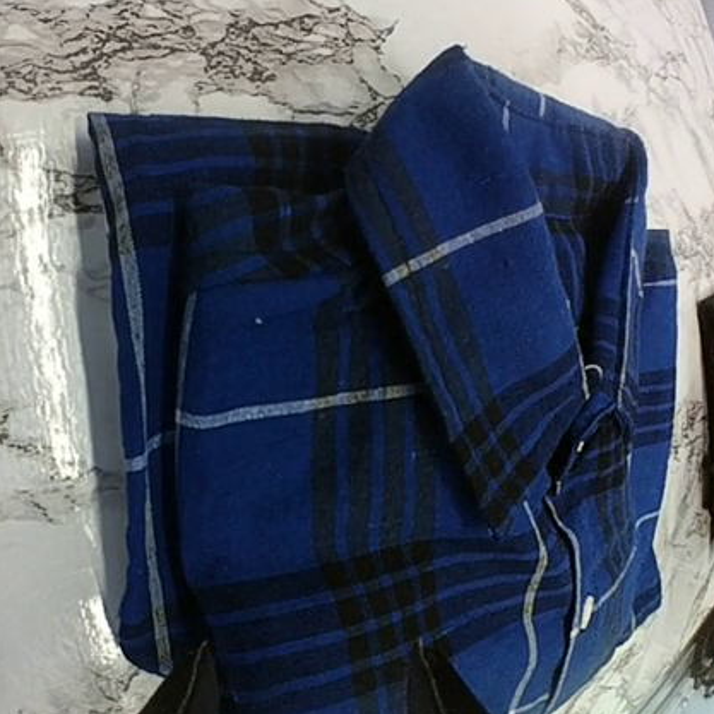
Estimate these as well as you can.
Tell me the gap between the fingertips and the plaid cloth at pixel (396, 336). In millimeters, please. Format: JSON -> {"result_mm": 84}
